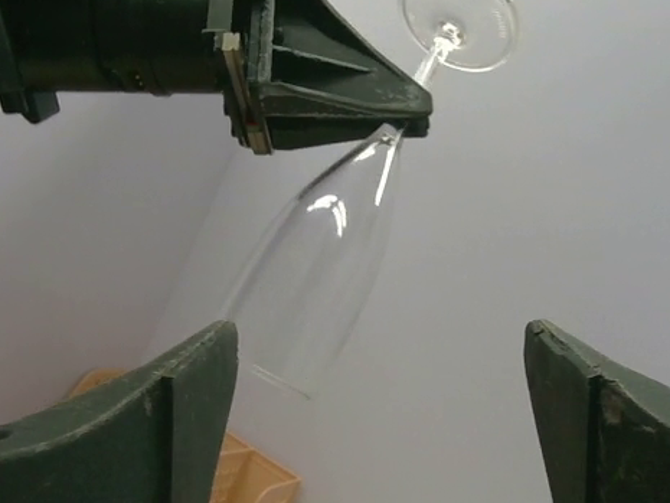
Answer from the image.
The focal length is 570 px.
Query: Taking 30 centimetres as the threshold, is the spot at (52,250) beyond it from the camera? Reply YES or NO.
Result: YES.
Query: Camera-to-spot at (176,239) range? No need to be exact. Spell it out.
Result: Eighty-six centimetres.
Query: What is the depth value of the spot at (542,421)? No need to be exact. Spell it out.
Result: Thirteen centimetres.
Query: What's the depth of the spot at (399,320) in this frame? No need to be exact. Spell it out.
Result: Seventy-two centimetres.
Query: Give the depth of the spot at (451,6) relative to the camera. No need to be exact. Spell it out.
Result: Twenty-nine centimetres.
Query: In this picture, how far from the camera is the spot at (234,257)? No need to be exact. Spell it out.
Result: Eighty-five centimetres.
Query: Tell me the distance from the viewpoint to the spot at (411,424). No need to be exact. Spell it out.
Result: Sixty-eight centimetres.
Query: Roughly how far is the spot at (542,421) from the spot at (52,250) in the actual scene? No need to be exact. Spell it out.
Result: Seventy centimetres.
